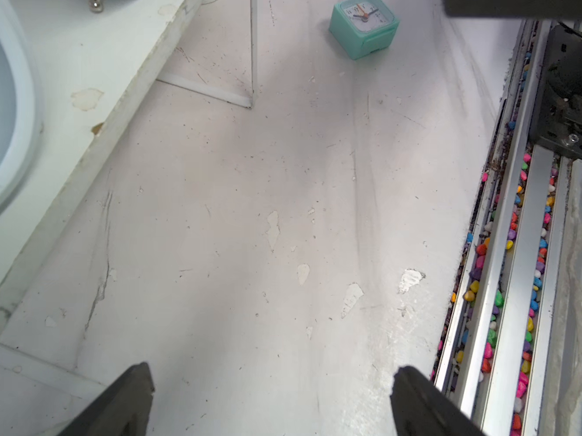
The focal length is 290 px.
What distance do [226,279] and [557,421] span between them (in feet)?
0.930

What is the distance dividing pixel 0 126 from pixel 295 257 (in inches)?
8.45

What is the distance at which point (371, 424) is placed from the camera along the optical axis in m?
0.228

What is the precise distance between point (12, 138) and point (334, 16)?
1.242ft

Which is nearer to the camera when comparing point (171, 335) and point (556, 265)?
point (171, 335)

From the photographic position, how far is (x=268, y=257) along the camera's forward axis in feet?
0.875

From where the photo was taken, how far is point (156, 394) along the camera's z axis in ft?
0.717

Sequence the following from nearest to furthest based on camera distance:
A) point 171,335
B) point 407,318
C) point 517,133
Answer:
point 171,335 < point 407,318 < point 517,133

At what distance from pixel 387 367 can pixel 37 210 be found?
250 mm

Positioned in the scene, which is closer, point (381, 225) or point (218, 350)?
point (218, 350)

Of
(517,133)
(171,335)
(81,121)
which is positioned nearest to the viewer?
(81,121)

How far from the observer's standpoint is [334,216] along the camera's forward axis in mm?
288

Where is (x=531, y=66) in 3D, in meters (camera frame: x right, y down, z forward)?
(0.308, -0.182, 0.392)

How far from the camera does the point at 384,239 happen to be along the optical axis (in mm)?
286

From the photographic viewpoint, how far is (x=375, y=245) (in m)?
0.282

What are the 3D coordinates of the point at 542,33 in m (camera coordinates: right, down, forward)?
(0.343, -0.236, 0.417)

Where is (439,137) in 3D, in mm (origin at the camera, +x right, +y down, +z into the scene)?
(166, -84, 339)

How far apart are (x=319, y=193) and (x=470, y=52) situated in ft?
0.963

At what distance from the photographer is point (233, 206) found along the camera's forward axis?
0.281m

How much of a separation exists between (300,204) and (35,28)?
0.216 m

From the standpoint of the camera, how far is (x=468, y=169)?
1.073ft

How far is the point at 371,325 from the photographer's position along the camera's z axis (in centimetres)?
25.5

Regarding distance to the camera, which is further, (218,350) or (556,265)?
(556,265)
